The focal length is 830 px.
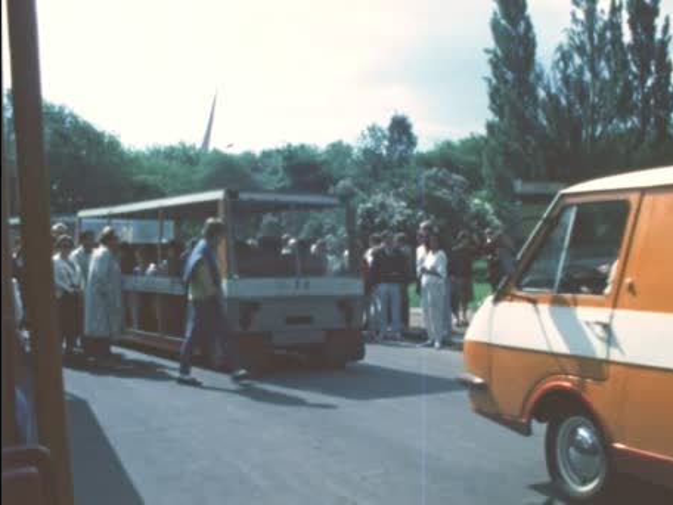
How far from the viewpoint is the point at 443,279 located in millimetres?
9356

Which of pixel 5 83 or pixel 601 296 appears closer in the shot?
pixel 5 83

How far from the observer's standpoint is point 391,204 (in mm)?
4954

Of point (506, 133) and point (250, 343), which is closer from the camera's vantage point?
point (506, 133)

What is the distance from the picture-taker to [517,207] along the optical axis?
10.4 feet

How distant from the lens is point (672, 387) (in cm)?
303

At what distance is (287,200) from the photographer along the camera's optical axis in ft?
27.5

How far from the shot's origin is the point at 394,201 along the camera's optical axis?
185 inches

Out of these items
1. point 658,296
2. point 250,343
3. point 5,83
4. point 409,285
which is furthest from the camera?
point 409,285

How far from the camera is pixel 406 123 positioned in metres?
3.13

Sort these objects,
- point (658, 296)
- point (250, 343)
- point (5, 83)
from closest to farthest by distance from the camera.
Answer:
point (5, 83) → point (658, 296) → point (250, 343)

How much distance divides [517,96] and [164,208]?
7.05 metres

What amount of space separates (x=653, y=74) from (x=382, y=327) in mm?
8884

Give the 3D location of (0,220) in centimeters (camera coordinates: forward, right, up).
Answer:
(122, -49, 5)

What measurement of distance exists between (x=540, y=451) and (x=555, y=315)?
4.47 feet

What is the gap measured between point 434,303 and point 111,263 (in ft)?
11.8

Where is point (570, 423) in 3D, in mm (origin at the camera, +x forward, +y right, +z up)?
(3698, 1044, -761)

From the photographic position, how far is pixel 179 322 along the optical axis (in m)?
9.10

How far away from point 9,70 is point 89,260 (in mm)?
8286

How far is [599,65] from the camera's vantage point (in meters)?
2.38

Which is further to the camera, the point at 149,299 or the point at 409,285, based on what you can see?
the point at 409,285

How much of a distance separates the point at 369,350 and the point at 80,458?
5.77 metres

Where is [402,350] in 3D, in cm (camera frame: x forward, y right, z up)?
(1017, 80, -120)
